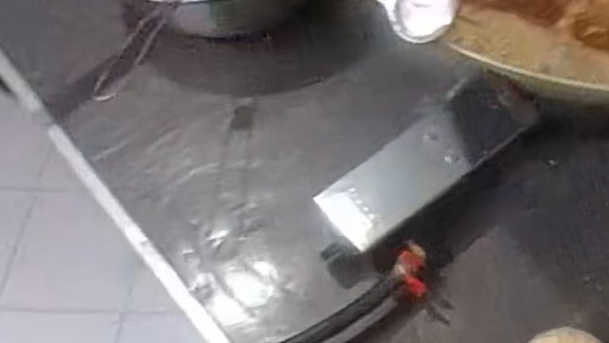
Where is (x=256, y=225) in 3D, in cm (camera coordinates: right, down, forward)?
(-4.8, 5.8, 78.2)

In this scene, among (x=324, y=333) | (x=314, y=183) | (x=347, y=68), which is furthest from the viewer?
(x=347, y=68)

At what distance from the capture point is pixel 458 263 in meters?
0.693

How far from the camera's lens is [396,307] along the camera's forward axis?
2.303ft

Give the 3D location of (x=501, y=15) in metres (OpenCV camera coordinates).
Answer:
(0.160, -0.128, 0.560)

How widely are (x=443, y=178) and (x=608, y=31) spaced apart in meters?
0.234

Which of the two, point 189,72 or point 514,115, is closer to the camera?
point 514,115

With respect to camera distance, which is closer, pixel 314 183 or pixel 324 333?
pixel 324 333

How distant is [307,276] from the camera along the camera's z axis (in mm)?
745

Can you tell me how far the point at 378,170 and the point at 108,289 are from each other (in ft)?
3.601

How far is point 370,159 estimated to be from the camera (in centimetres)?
72.6

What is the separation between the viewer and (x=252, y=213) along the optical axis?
0.793 m

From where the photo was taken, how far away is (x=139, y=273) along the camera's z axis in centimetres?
163.8

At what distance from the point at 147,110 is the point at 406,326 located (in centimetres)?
41.4

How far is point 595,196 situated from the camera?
26.76 inches

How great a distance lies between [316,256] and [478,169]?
18.9 cm

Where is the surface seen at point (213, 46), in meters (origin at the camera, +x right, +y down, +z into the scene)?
(-0.102, -0.148, 0.885)

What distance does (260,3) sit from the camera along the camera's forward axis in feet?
2.632

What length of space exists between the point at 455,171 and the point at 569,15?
0.215 metres

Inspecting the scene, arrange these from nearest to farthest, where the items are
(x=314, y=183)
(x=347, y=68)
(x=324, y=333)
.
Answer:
(x=324, y=333), (x=314, y=183), (x=347, y=68)

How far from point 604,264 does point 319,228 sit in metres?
0.296

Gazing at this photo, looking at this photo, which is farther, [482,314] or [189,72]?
[189,72]

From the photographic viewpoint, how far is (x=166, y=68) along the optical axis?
901 millimetres
